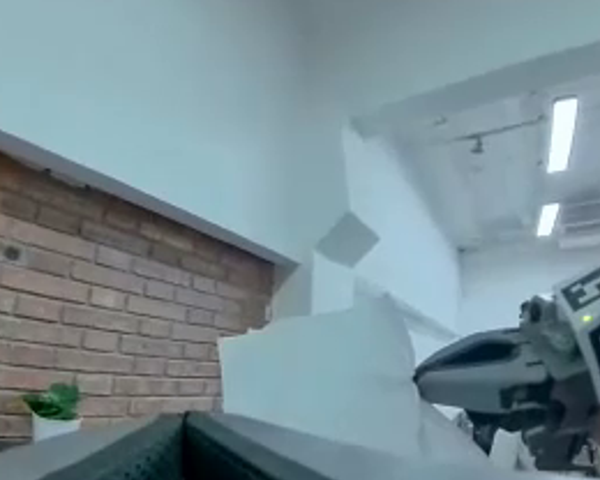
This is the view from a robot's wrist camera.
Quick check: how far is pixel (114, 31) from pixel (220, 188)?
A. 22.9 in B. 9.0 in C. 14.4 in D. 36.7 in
A

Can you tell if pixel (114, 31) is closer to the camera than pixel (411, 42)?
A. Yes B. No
A

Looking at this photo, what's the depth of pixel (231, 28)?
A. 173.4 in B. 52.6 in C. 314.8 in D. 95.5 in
B

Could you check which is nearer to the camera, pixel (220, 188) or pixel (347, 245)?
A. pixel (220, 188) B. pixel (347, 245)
A

